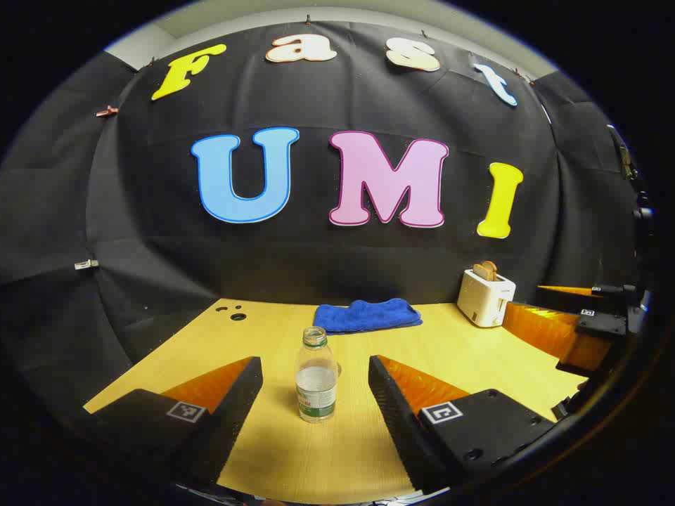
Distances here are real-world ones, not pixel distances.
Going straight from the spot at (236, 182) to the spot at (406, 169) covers 19 inches.
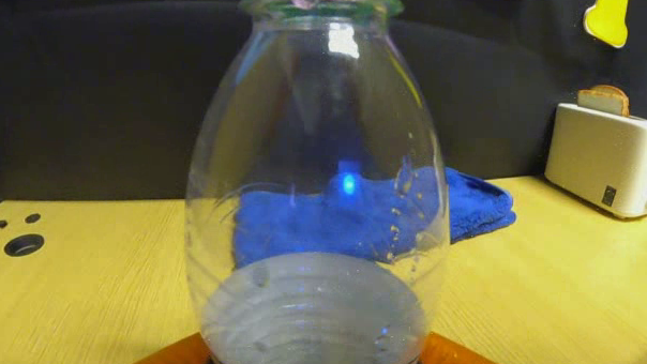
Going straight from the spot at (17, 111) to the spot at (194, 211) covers 17 inches.
